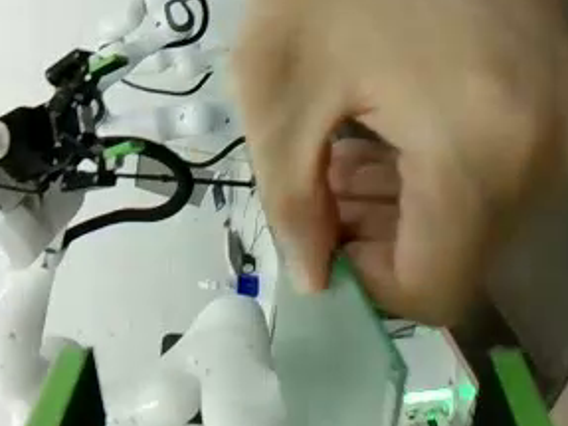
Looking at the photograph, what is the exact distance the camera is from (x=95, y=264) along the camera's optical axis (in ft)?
11.673

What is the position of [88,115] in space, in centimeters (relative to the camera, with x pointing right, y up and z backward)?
(-21.2, 10.3, -74.3)

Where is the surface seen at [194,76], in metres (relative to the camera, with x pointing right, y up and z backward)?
(-0.344, 0.525, -2.686)

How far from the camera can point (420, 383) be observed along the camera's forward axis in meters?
1.049

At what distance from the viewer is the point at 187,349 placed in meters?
1.071

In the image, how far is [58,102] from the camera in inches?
28.22

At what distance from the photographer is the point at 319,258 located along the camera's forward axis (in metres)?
0.197

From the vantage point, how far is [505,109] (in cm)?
15.1

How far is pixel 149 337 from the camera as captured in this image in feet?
12.394

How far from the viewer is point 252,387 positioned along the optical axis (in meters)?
0.985

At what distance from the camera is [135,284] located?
3.622m

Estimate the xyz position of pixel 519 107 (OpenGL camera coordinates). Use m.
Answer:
(0.053, 0.023, -0.151)
